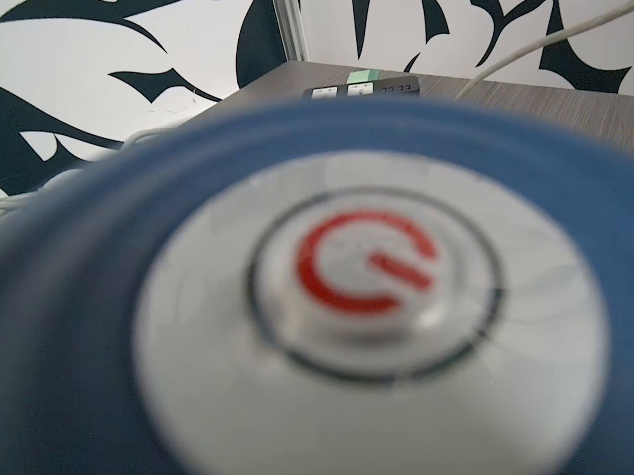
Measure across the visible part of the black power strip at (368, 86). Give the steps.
Physical span ≈ 18.5 cm
Edges: (306, 89), (419, 85)
Span in the image = √((419 − 306)² + (89 − 85)²) = 113 px
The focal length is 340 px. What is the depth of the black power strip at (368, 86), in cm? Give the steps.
Distance = focal length × physical span ÷ span in the image = 340 × 18.5 ÷ 113 = 55.7 cm
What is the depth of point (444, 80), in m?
0.523
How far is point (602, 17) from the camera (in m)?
0.438
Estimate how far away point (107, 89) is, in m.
0.476
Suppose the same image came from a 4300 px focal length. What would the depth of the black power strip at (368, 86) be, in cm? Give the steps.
Distance = focal length × physical span ÷ span in the image = 4300 × 18.5 ÷ 113 = 704.0 cm
